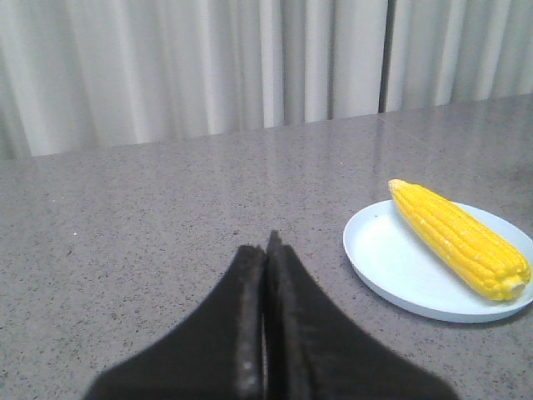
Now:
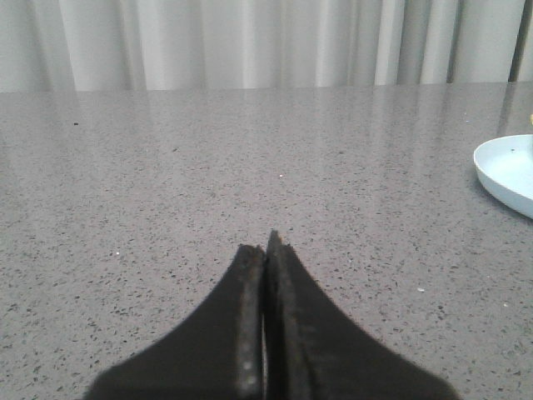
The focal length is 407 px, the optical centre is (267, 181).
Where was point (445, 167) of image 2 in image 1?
[324, 241]
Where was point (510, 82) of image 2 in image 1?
[380, 113]
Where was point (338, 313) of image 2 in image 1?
on the gripper
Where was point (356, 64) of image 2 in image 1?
[245, 110]
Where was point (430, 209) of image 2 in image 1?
hidden
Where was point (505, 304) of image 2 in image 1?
out of view
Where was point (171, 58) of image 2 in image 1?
[55, 124]
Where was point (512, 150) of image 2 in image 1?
[376, 217]
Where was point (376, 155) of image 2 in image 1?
[267, 233]
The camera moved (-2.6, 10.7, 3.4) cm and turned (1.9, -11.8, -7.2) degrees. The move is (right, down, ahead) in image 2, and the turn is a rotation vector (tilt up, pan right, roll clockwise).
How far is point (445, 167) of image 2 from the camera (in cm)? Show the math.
Match in image 1: (324, 241)
Lens distortion: small
Corrected for the turn = (324, 241) rotated by (-1.9, 11.8, 7.2) degrees = (404, 271)
Disparity in y = 271 - 167 = 104 px
Pixels from centre = 271 - 181 = 90 px
Depth = (focal length · move down - pixels from centre · move ahead) / disparity = (407 · 10.7 - 90 · 3.4) / 104 = (4354.9 - 306) / 104 = 4048.9 / 104 = 38.9 cm
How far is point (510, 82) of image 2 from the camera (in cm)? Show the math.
Match in image 1: (380, 113)
Lens distortion: small
Corrected for the turn = (380, 113) rotated by (-1.9, 11.8, 7.2) degrees = (484, 143)
Disparity in y = 143 - 82 = 61 px
Pixels from centre = 143 - 181 = -38 px
Depth = (focal length · move down - pixels from centre · move ahead) / disparity = (407 · 10.7 - (-38) · 3.4) / 61 = (4354.9 - (-129.2)) / 61 = 4484.1 / 61 = 73.5 cm
